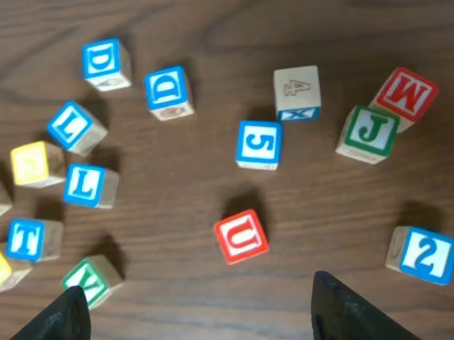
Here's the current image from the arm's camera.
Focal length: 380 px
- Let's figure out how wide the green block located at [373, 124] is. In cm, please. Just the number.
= 3.1
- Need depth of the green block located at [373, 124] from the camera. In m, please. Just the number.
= 0.251
